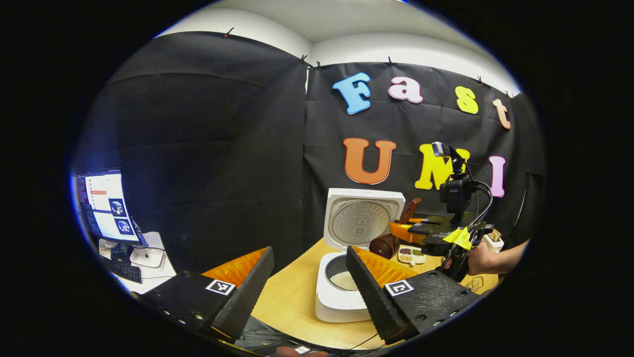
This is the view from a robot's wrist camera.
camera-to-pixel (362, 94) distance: 82 cm.
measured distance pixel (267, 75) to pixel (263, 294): 111 cm.
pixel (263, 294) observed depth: 33 cm.
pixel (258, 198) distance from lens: 76 cm.
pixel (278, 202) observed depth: 87 cm.
